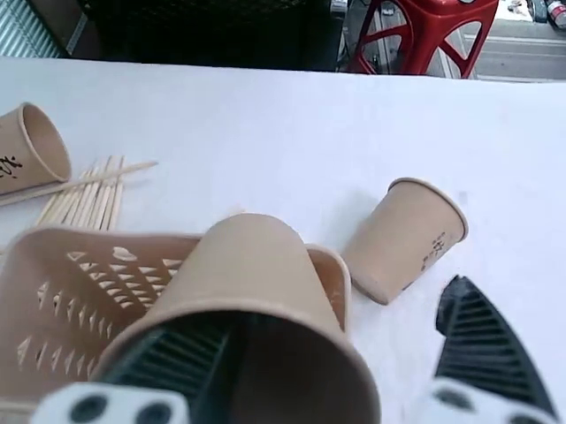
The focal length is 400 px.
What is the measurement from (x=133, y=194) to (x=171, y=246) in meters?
0.186

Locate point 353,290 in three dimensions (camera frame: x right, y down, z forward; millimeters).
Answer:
(62, 69, 331)

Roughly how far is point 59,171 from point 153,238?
21.0 cm

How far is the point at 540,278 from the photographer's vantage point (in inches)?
13.22

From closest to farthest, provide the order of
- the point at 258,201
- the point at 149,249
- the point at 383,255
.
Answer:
1. the point at 149,249
2. the point at 383,255
3. the point at 258,201

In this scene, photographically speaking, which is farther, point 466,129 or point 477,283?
point 466,129

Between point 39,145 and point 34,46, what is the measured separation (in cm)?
66.2

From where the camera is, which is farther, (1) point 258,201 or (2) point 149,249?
(1) point 258,201

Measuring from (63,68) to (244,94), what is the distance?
202 millimetres

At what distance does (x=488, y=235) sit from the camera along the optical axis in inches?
13.87

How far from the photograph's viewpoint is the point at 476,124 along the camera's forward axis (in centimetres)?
40.3

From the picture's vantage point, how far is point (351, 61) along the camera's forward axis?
1142 mm

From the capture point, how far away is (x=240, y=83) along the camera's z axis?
16.81 inches

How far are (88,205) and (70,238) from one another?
0.588 ft

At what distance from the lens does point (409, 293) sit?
0.331 meters

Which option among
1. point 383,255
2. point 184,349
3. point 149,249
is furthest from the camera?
point 383,255

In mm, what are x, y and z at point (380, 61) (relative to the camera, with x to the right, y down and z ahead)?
(294, -417, 1157)

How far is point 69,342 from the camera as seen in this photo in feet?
0.768

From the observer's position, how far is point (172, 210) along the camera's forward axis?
36.4cm

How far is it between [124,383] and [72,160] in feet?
1.168

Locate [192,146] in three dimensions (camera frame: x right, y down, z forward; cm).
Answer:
(-8.4, -5.9, 39.3)

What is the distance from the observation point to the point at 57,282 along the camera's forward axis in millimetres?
219

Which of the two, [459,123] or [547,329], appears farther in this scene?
[459,123]
